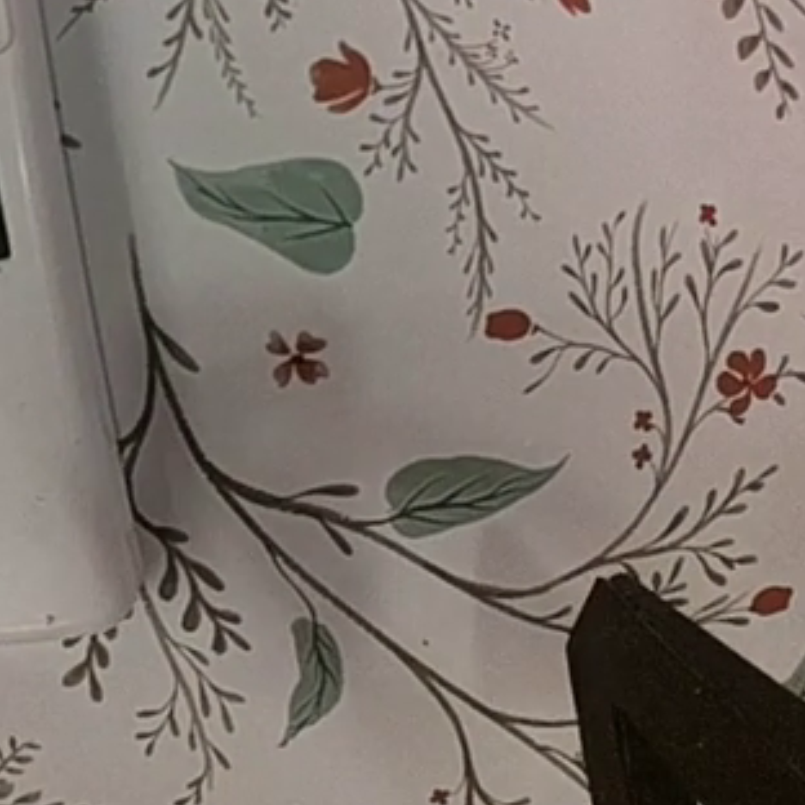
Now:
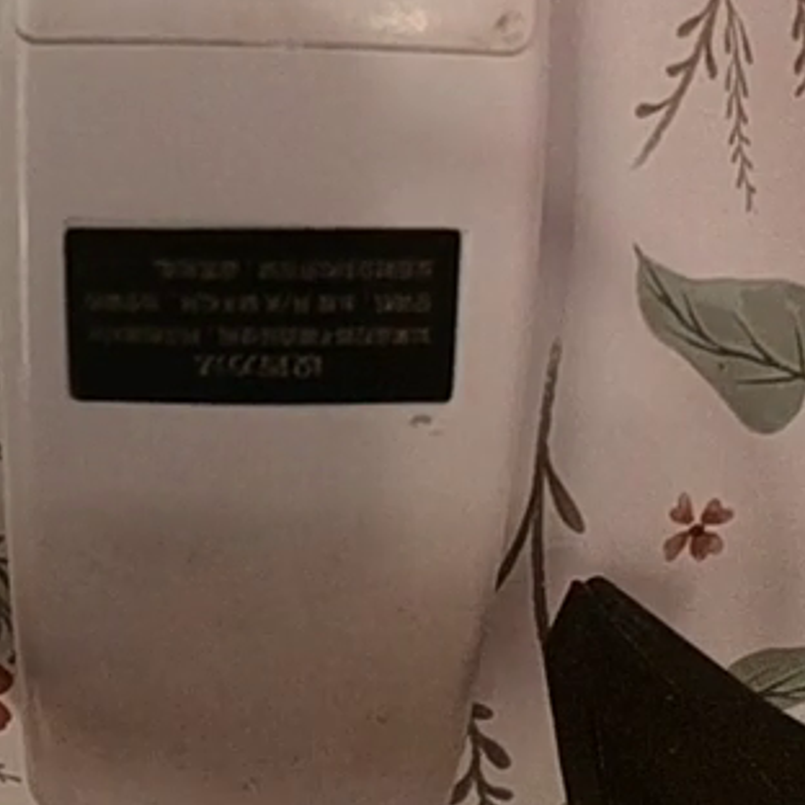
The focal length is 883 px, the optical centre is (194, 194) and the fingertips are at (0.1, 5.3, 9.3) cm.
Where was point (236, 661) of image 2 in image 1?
out of view
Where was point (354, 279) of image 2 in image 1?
out of view
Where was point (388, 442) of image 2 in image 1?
out of view
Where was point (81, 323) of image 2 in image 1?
out of view
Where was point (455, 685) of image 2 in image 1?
[78, 463]
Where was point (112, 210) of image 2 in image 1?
out of view
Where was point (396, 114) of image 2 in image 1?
out of view
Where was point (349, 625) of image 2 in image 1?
out of view
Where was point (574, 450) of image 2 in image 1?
[169, 310]
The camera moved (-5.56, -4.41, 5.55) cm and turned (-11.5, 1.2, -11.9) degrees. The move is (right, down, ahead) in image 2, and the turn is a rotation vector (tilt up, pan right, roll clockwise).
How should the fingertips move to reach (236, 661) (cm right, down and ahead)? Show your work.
Match in image 1: out of view, so can't triangulate
Depth by eye ≈ 8.6 cm
Right of the camera ≈ 0.5 cm
Down from the camera ≈ 5.0 cm
From the fingertips = (right, down, depth) - fingertips = (0.5, 5.0, 8.6) - (0.1, 5.3, 9.3) = (0.4, -0.3, -0.7) cm
Would closing now pinch that exact spot? yes
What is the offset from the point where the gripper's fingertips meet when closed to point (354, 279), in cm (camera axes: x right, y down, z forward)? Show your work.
Match in image 1: out of view, so can't triangulate
Depth by eye ≈ 8.0 cm
Right of the camera = (x - centre x) × depth / focal length = (354 - 194) × 8.0 / 883 = 1.4 cm
Down from the camera = (y - centre y) × depth / focal length = (279 - 194) × 8.0 / 883 = 0.8 cm
From the fingertips = (right, down, depth) - fingertips = (1.4, 0.8, 8.0) - (0.1, 5.3, 9.3) = (1.3, -4.5, -1.3) cm
Would closing now pinch that exact spot? no
